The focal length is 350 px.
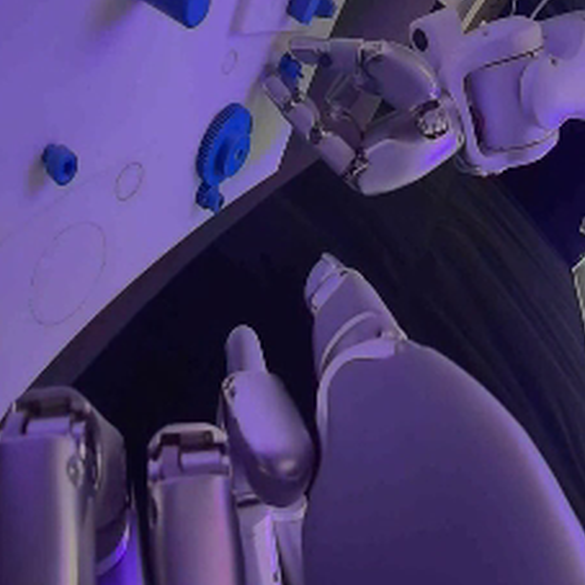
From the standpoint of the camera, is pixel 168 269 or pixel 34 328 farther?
pixel 168 269

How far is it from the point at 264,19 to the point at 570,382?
2.057m

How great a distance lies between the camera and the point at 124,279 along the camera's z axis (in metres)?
0.274

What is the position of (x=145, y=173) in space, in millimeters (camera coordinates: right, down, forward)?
(-101, -69, 233)

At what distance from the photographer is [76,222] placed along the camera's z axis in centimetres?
19.4

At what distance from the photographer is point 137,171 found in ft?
0.738

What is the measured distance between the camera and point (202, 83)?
0.765ft

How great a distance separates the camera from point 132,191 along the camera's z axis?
9.07 inches

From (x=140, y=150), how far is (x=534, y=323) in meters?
1.905

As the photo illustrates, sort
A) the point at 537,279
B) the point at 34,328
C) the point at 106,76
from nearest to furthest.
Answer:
the point at 106,76, the point at 34,328, the point at 537,279

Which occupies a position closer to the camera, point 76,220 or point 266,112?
point 76,220

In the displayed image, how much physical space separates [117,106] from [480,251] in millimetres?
1695

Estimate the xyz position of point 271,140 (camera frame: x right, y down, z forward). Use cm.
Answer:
(-2.5, -13.8, 39.2)

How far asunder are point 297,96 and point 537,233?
2959mm

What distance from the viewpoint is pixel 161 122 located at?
219 millimetres

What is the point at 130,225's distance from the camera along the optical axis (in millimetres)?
248

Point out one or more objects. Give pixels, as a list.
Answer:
- dark table (248, 300)

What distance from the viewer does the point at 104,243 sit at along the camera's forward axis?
229 mm
